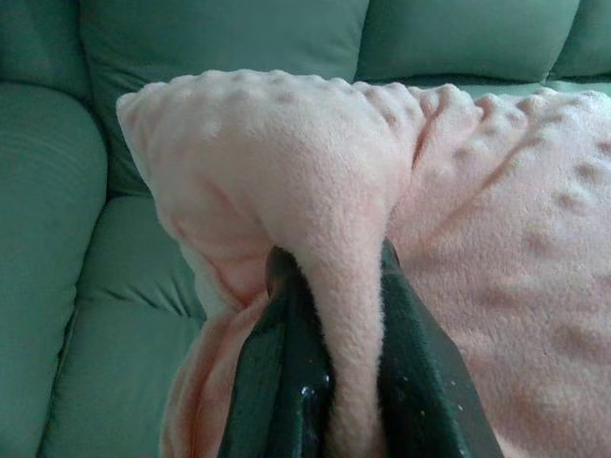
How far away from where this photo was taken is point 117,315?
19.74 inches

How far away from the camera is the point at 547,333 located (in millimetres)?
86

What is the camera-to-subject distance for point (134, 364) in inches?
17.88

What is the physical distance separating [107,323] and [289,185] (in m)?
0.503

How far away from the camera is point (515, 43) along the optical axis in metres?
0.886

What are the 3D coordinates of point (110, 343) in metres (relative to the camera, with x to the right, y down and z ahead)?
(-0.242, 0.139, 0.467)

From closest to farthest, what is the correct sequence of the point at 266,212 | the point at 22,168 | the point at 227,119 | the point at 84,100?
1. the point at 266,212
2. the point at 227,119
3. the point at 22,168
4. the point at 84,100

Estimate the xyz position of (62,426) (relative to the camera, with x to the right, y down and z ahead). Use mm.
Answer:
(-259, 206, 403)

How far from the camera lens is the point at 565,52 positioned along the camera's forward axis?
3.076 ft

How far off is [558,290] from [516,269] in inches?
0.39

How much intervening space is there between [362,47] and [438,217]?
803 mm

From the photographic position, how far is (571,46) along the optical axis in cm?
92.8

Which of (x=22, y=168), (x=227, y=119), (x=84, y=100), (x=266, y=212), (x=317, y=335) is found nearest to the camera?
(x=317, y=335)

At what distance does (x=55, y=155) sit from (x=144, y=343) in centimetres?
34.4

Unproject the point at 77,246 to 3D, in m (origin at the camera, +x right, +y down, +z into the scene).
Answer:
(-0.342, 0.026, 0.568)

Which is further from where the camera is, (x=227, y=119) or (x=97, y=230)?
(x=97, y=230)

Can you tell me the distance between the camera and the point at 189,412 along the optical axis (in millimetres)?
107

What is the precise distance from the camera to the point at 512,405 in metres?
0.076

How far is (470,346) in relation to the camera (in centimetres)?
8.5

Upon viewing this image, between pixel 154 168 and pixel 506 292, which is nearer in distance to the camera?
pixel 506 292

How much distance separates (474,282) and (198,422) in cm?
8.2
